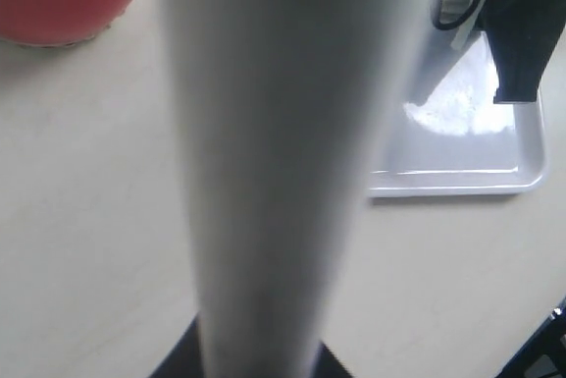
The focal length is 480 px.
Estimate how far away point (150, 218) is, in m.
0.296
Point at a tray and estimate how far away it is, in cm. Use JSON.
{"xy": [458, 142], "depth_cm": 36.4}
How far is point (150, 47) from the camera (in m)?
0.311
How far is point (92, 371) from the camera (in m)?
0.276
